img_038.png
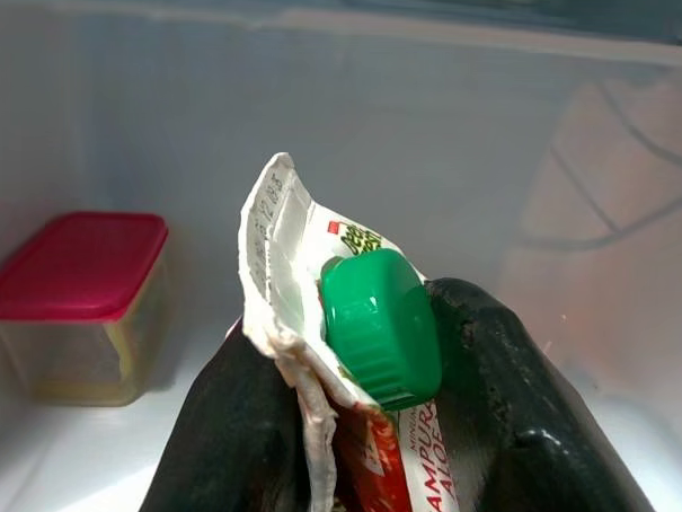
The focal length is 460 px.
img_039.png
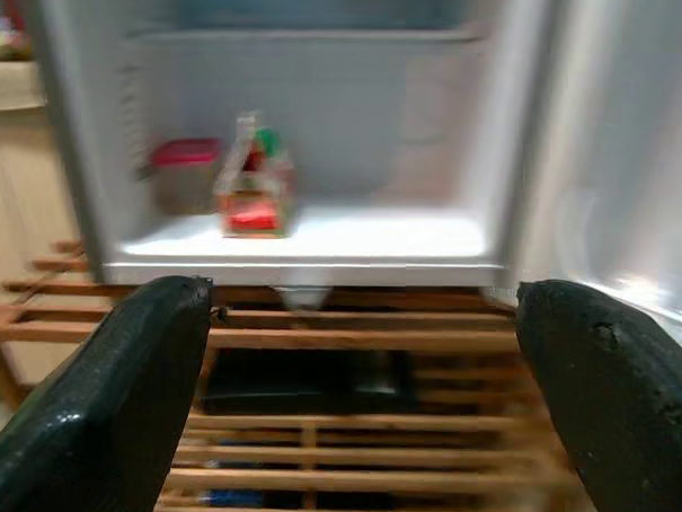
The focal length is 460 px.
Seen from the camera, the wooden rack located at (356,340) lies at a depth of 16 inches.
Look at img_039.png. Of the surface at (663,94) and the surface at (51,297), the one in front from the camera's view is the surface at (663,94).
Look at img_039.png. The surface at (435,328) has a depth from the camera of 16 inches.
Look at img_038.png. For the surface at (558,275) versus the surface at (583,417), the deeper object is the surface at (558,275).
